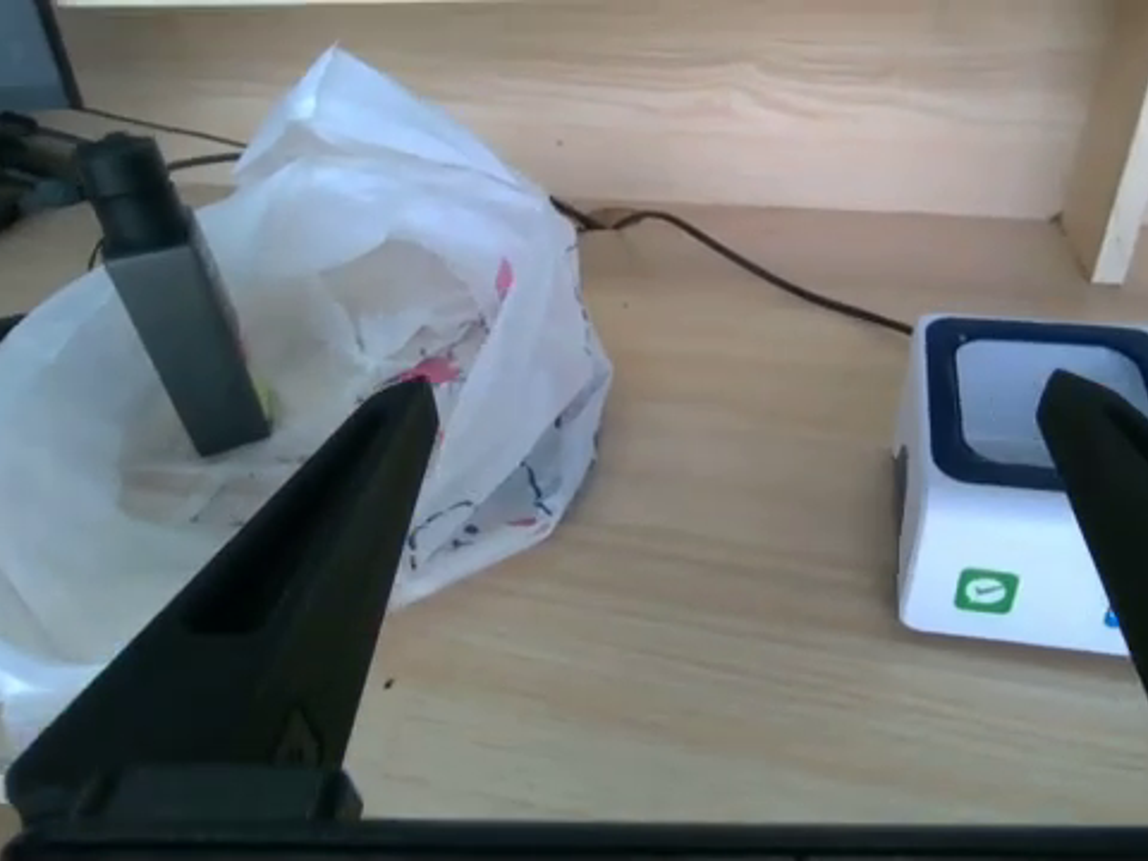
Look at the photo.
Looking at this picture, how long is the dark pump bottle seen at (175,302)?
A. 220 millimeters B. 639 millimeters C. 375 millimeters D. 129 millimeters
D
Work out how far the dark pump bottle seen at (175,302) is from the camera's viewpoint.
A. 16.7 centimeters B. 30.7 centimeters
B
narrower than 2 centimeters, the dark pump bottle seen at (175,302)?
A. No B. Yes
A
